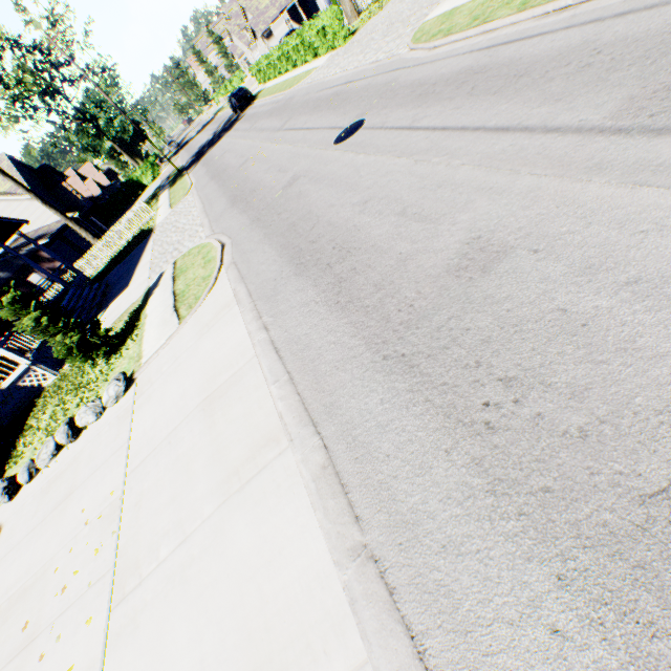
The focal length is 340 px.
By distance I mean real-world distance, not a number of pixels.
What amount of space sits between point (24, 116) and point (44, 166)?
6.38 m

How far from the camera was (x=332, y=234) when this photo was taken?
681cm

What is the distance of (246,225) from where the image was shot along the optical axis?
10555mm

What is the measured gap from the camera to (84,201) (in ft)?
143

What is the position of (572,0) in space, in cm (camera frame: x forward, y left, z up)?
(662, -468, 661)

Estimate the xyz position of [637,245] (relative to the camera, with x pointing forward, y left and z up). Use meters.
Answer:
(3.15, -2.84, 0.84)

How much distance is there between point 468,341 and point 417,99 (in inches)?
308

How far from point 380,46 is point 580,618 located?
18561 millimetres

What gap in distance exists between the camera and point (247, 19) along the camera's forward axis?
52.5 meters

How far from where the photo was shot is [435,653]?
90.8 inches

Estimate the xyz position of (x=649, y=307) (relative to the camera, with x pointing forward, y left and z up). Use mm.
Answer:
(2793, -2614, 231)

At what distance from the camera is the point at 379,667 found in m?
2.44

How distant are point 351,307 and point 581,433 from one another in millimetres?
3214

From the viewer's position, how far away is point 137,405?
7445 mm

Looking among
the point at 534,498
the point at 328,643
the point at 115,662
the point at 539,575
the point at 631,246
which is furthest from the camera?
the point at 115,662

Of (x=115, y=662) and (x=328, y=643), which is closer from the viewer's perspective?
(x=328, y=643)

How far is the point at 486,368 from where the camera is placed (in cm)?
329

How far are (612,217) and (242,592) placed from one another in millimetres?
5357

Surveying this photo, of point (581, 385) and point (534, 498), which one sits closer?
point (534, 498)

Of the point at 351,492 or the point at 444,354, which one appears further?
the point at 444,354

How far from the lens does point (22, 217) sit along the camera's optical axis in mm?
34844

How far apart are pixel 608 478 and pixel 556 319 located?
4.75 ft

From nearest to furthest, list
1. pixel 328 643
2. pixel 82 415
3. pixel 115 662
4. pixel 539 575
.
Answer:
pixel 539 575, pixel 328 643, pixel 115 662, pixel 82 415
